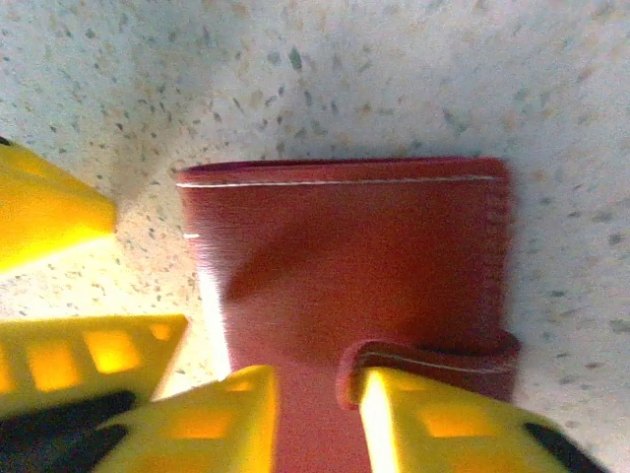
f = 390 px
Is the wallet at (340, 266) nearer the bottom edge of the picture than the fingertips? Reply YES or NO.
NO.
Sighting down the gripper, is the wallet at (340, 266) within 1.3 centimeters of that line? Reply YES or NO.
NO.
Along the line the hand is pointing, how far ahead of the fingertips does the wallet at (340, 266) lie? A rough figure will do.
1 centimeter.
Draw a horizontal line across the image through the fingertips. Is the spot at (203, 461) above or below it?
The spot at (203, 461) appears below the fingertips in the image.
